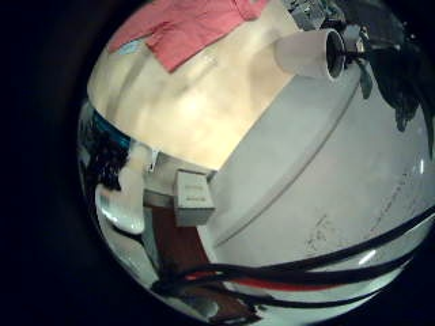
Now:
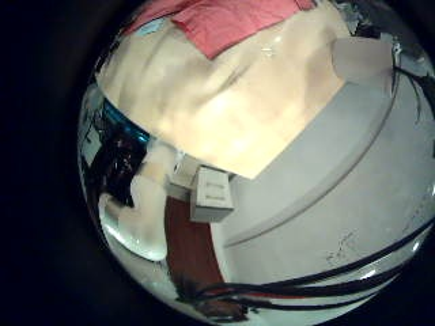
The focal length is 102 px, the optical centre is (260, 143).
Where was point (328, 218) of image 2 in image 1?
[300, 202]
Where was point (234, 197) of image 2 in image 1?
[213, 197]
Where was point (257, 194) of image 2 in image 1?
[235, 190]
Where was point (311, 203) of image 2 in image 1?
[283, 190]
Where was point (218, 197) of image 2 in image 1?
[198, 198]
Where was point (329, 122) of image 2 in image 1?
[293, 115]
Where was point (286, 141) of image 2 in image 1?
[241, 133]
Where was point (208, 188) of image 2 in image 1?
[188, 190]
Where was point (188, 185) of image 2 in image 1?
[170, 192]
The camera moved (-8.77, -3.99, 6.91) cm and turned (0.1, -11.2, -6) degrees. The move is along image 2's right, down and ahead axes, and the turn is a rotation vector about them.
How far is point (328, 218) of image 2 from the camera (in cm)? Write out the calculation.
Match in image 1: (300, 202)
Lens distortion: too large to triangulate
Depth ~ 46.8 cm
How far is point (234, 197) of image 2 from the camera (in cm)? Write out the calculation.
Match in image 1: (213, 197)
Lens distortion: too large to triangulate
Depth ~ 113.5 cm
